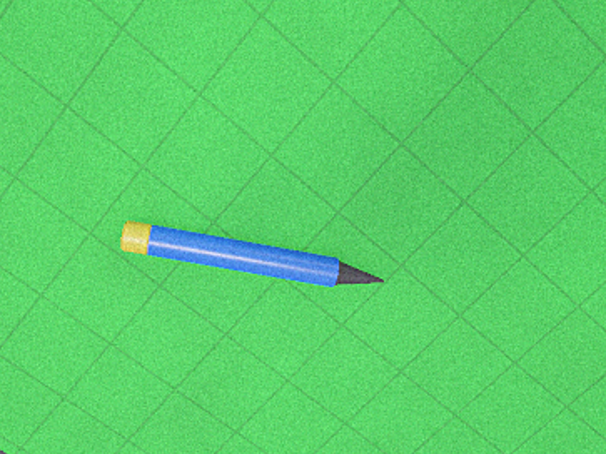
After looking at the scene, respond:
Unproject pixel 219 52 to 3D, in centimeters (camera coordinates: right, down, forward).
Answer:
(-4.0, -8.2, 27.9)

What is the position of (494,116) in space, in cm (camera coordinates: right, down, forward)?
(9.3, -5.4, 30.2)

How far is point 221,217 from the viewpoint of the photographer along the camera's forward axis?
0.30m

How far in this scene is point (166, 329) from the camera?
317mm

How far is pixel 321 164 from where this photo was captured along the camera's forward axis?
300 millimetres

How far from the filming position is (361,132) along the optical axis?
29.7 centimetres

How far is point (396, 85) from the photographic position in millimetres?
293

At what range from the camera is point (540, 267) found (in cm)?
32.8

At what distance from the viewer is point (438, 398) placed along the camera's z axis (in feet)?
1.14

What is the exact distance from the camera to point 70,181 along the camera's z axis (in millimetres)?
289
